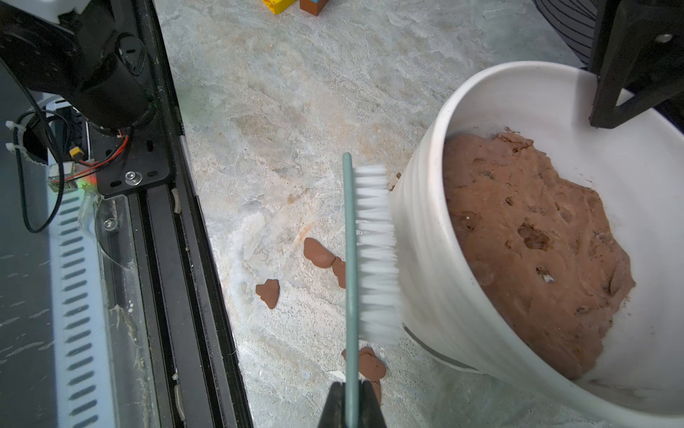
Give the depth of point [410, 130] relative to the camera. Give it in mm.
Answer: approximately 312 millimetres
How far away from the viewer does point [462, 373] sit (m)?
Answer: approximately 0.26 metres
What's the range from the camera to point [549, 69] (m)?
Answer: approximately 0.15 metres
